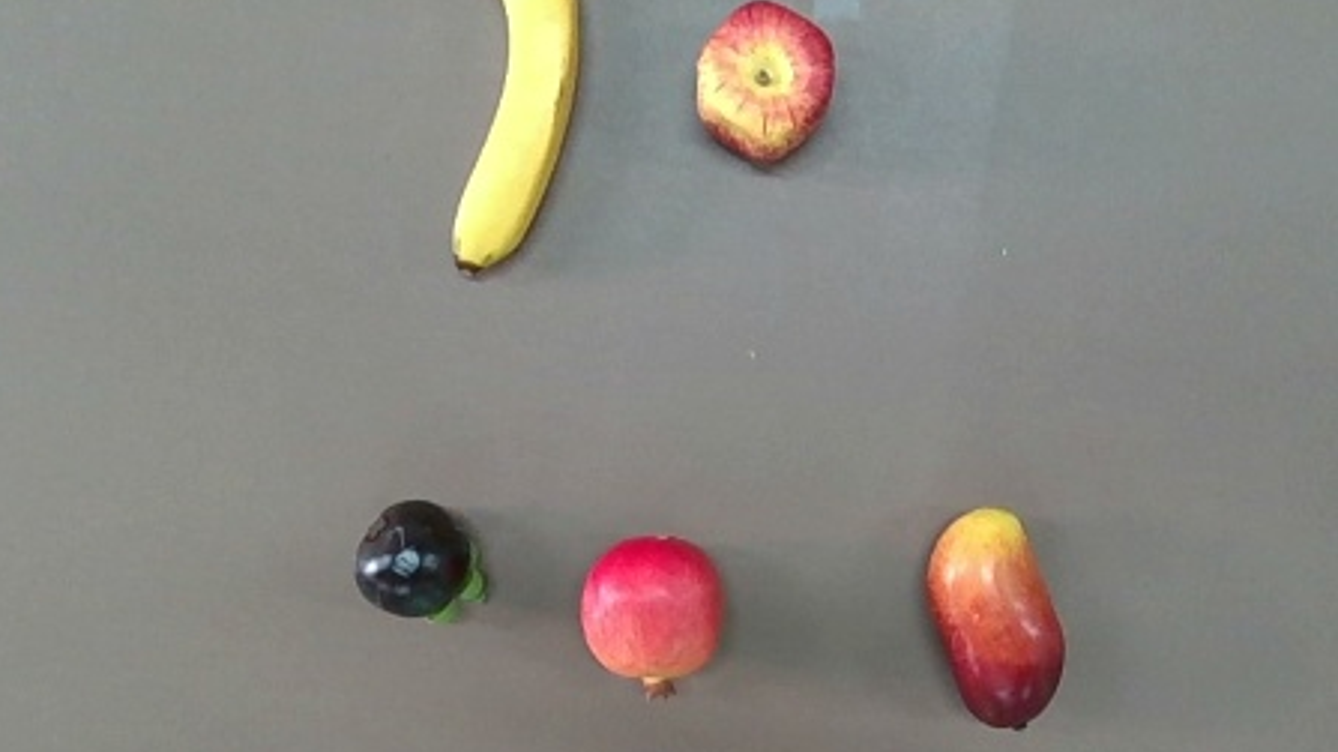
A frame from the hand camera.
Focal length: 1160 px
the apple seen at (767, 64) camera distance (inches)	22
